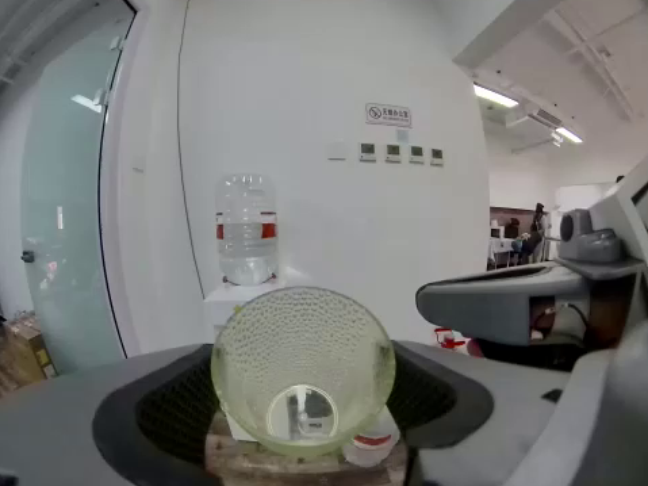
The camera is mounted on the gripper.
The maximum extent of the bottle at (244, 196) is roughly forty-four centimetres.
The bottle at (244, 196) is approximately twenty-four centimetres in width.
The pale green textured cup sits ten centimetres from the camera.
